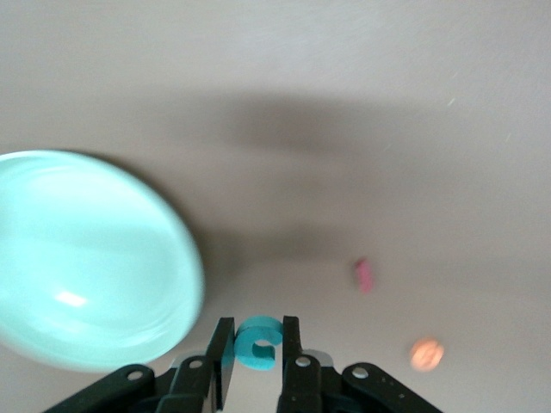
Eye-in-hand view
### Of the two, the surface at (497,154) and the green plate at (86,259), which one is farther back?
I'd go with the green plate at (86,259).

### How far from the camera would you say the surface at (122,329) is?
30 cm or so.

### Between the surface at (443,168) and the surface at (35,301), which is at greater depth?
I'd go with the surface at (35,301).

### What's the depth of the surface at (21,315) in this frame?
It's about 29 cm away.

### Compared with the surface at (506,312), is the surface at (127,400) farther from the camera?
no

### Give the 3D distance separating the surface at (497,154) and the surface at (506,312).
~15 cm

